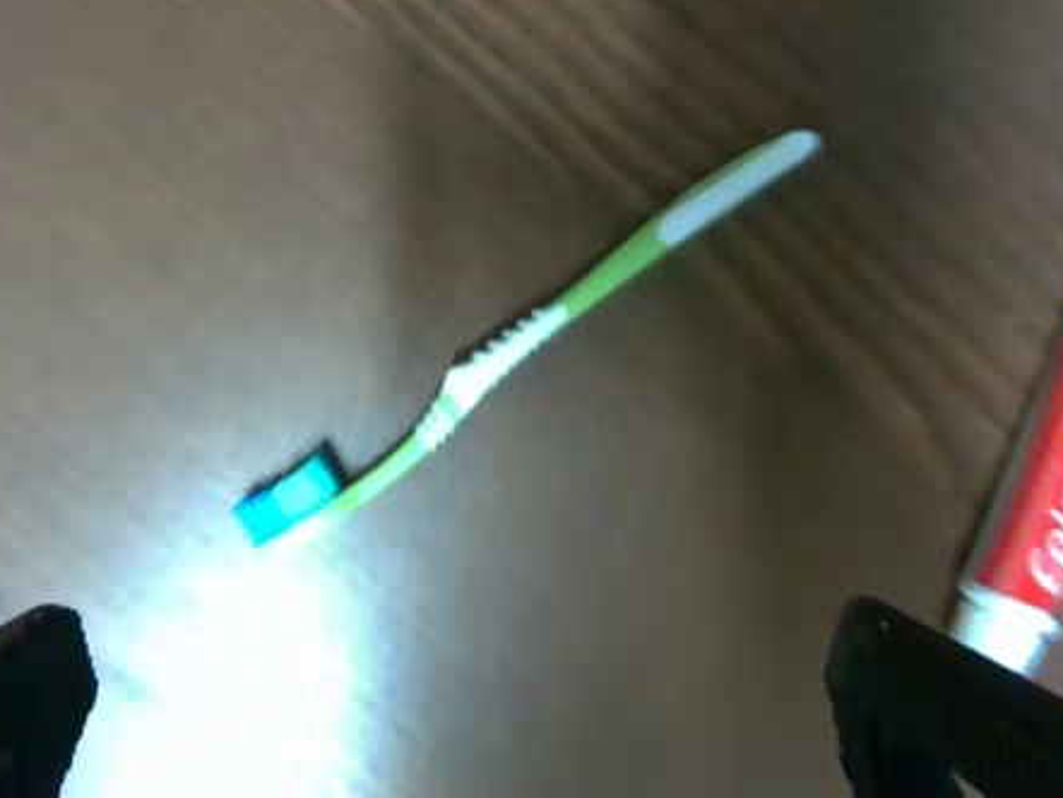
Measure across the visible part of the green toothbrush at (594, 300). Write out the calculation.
True span ≈ 19.0 cm
Endpoints: (250, 538), (818, 146)
Span in pixels = √((818 - 250)² + (538 - 146)²) = 690 px
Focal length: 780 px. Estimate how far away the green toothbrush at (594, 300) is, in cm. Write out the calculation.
Distance from the camera = focal length · true span / span in pixels = 780 · 19.0 / 690 = 21.5 cm
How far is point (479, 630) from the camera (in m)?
0.224
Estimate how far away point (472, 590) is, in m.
0.224
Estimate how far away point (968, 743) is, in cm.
7.1
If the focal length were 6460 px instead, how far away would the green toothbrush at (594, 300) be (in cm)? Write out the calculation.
Distance from the camera = focal length · true span / span in pixels = 6460 · 19.0 / 690 = 177.9 cm
